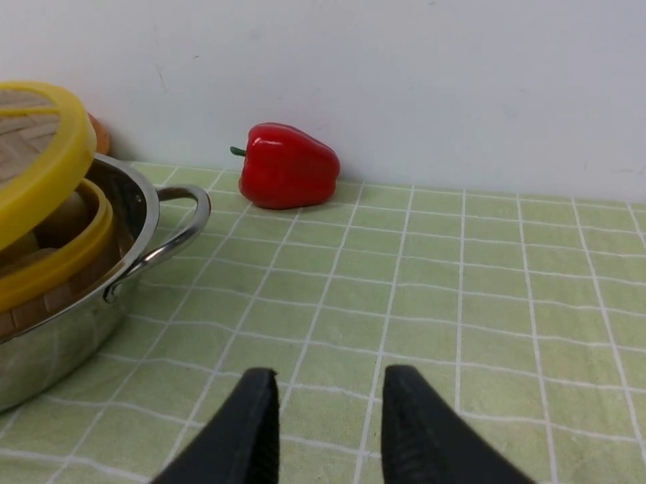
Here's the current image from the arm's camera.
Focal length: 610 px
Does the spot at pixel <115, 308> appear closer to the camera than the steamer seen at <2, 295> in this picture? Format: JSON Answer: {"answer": false}
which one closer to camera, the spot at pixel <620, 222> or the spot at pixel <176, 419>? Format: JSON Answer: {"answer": "spot at pixel <176, 419>"}
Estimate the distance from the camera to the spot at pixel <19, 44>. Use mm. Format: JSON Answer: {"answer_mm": 602}
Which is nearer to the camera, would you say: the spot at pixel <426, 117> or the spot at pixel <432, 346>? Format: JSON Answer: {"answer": "spot at pixel <432, 346>"}
